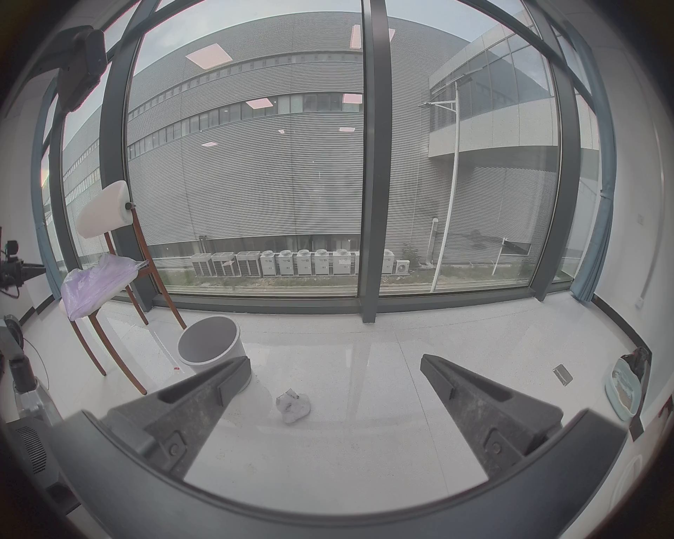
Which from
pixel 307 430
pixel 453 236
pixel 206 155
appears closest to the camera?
pixel 307 430

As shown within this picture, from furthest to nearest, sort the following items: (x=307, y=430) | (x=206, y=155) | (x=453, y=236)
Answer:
(x=453, y=236) > (x=206, y=155) > (x=307, y=430)

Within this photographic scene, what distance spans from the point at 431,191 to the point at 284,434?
1130 millimetres

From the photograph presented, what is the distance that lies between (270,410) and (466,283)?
3.987 ft

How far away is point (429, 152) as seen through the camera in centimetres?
69.0

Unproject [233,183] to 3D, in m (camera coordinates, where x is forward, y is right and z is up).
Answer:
(0.730, -0.474, 0.402)

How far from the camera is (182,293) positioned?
967mm

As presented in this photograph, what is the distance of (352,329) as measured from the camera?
2.826 feet

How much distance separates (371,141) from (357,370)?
2.858 feet

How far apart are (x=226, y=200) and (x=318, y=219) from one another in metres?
0.456

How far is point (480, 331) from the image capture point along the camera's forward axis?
77.6 centimetres

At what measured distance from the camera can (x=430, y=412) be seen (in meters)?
0.468

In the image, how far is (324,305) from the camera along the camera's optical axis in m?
0.949

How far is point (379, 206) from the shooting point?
0.645 metres

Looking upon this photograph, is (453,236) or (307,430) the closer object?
(307,430)

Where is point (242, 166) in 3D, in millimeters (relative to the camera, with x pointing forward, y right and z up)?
(701, -421, 467)

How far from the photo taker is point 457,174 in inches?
28.94

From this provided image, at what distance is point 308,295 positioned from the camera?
3.260ft

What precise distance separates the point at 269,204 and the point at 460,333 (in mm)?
1123

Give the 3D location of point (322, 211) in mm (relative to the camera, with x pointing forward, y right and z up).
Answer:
(807, -64, 265)

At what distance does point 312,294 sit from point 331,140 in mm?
760

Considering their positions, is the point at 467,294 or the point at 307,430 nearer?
the point at 307,430

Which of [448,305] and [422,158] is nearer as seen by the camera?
[422,158]
